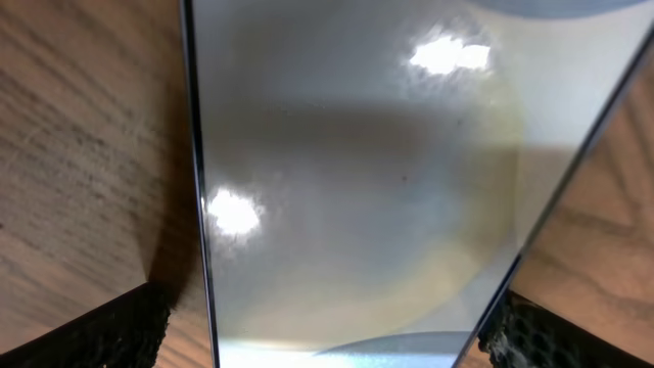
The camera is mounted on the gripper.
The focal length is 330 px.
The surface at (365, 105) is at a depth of 69 mm.
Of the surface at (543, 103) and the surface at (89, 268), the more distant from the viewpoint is the surface at (89, 268).
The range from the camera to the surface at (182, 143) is 72 mm.
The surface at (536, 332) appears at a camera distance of 74 mm.
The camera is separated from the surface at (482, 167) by 76 mm.
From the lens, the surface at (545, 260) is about 92 mm away.
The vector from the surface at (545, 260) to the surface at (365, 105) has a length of 69 mm.
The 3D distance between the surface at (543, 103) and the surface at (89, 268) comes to 120 mm.
